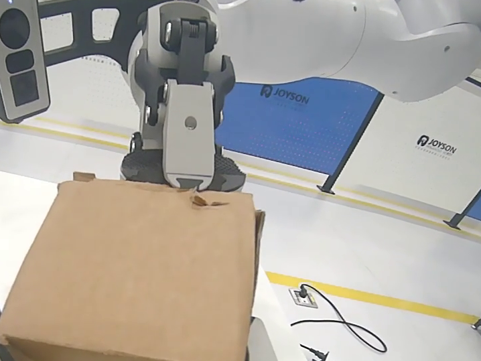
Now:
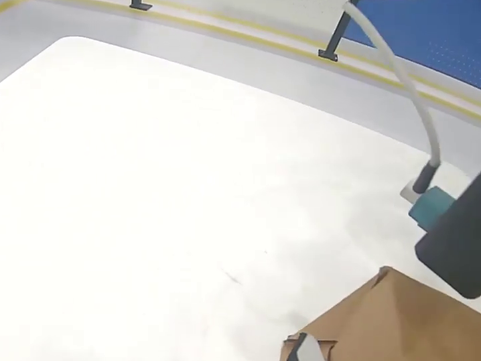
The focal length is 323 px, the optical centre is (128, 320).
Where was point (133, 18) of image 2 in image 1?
[7, 130]
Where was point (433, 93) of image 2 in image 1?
[256, 174]
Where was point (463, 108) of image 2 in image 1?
[280, 181]
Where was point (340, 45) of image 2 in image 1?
hidden
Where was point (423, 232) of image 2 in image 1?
hidden
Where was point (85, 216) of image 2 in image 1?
out of view
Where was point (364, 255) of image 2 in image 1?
hidden
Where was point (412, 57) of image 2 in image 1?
[235, 150]
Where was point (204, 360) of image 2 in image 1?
out of view
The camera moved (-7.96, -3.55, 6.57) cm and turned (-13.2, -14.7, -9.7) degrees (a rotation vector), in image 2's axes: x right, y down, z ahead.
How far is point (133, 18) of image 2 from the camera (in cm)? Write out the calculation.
Same point in image 1: (7, 130)
Lens distortion: too large to triangulate
Depth ≈ 215.8 cm
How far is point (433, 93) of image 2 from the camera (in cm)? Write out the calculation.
Same point in image 1: (256, 174)
Lens distortion: too large to triangulate
Depth ≈ 201.8 cm
